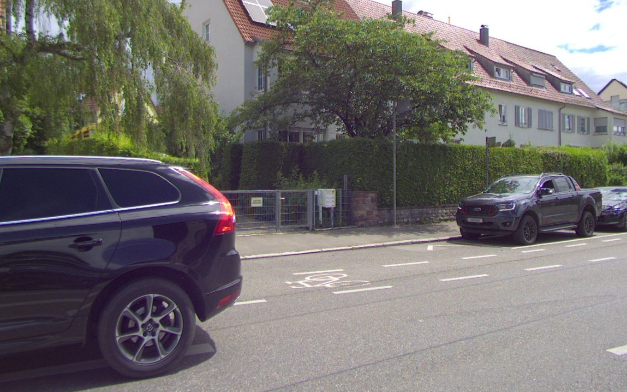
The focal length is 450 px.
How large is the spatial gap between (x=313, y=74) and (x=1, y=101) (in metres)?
9.03

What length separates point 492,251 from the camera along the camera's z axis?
10.0m

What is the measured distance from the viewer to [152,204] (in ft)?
11.9

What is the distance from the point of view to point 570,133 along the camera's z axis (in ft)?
134

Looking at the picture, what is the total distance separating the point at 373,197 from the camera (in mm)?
14119

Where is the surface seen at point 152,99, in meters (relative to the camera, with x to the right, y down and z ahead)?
(-4.08, -2.35, 11.18)

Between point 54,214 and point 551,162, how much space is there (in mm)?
21876

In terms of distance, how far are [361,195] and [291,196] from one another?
2090mm

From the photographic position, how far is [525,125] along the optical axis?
3630cm

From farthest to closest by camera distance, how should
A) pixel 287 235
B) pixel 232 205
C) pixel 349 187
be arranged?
pixel 349 187
pixel 287 235
pixel 232 205

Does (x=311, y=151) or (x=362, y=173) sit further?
(x=311, y=151)

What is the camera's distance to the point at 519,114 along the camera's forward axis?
35.8 metres

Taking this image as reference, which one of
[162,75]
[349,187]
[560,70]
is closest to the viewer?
[162,75]

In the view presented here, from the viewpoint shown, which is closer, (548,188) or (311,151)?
(548,188)

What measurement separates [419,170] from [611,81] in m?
51.7

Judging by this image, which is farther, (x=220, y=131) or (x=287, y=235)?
(x=220, y=131)

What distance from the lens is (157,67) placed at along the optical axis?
10.5 m

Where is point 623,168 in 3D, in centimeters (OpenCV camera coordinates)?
(1945, -172, 2979)

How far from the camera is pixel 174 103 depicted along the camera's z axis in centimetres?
1005

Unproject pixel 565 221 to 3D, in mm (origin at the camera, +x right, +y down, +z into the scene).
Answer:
(7106, 668, 13341)

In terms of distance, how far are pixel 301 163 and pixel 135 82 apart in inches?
309

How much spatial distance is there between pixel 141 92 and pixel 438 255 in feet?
22.5

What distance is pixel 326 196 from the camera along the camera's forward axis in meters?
13.1
